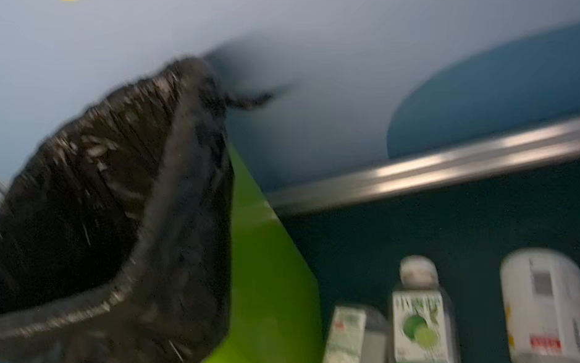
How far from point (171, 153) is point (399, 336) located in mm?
345

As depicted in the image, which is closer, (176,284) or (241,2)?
(176,284)

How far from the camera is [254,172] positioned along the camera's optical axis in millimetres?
712

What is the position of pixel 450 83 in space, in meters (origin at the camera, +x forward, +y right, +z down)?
(0.575, 0.183, -0.113)

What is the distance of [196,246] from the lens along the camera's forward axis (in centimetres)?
34.2

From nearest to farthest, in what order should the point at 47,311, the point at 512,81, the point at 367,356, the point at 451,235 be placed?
the point at 47,311
the point at 367,356
the point at 512,81
the point at 451,235

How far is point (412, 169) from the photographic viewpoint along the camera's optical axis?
61.9 centimetres

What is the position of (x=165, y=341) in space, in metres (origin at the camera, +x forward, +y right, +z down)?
(0.323, -0.099, 0.119)

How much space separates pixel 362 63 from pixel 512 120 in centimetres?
20.1

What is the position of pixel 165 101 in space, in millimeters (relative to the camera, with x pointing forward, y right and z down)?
(473, -148, -89)

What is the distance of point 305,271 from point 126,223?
272mm

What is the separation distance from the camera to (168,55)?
0.550 meters

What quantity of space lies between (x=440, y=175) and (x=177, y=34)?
380 millimetres

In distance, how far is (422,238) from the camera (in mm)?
649

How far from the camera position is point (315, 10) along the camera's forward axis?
504 mm

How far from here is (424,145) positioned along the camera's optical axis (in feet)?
2.125

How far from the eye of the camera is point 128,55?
55.0 centimetres

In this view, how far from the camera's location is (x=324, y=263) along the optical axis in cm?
68.9

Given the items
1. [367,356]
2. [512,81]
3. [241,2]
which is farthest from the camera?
[512,81]

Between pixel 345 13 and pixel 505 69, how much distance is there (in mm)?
194

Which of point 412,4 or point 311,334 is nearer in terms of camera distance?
point 412,4

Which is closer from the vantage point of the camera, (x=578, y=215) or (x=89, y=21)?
(x=89, y=21)

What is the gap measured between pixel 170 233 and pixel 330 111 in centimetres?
36.7
